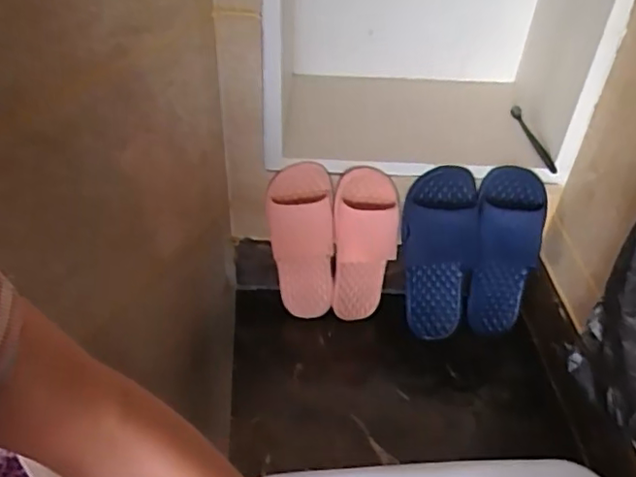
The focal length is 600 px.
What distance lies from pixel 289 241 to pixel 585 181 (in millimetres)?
448

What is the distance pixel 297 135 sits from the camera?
1196mm

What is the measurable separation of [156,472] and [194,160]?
1.770ft

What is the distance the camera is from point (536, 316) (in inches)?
36.80

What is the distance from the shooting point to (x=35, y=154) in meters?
0.57

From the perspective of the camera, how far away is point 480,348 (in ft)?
3.17

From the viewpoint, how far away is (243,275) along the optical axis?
1.02 metres

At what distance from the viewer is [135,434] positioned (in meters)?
0.38

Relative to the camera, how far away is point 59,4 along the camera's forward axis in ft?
1.77

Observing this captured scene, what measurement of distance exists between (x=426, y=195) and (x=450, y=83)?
277mm

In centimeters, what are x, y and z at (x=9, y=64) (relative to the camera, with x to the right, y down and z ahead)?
(-26.8, -15.1, 52.0)

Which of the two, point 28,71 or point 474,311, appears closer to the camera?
point 28,71

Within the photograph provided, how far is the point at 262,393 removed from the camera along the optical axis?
35.62 inches

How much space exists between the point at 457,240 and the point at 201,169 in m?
0.39

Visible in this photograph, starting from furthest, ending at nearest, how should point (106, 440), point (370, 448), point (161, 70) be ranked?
point (370, 448)
point (161, 70)
point (106, 440)

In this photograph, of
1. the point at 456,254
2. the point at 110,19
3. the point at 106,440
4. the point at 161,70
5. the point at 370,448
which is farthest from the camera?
the point at 456,254

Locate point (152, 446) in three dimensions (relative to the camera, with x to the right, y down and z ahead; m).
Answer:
(-0.106, 0.133, 0.383)

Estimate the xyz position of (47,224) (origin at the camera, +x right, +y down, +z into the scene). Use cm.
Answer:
(-27.8, -1.4, 61.8)

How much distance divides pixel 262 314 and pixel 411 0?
63.0 cm

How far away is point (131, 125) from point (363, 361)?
1.675ft

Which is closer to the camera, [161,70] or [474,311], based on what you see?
[161,70]

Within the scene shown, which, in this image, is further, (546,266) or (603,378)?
(546,266)

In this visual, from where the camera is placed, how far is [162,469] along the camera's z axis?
14.97 inches
